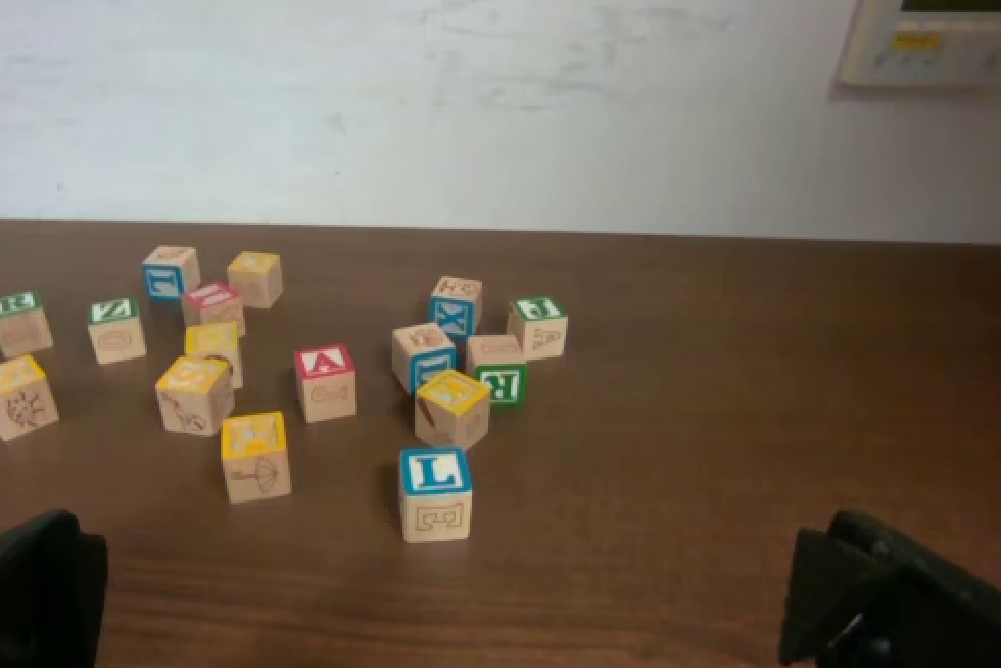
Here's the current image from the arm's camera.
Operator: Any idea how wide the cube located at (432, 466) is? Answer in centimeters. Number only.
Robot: 3.2
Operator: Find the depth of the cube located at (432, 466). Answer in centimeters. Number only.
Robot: 30.4
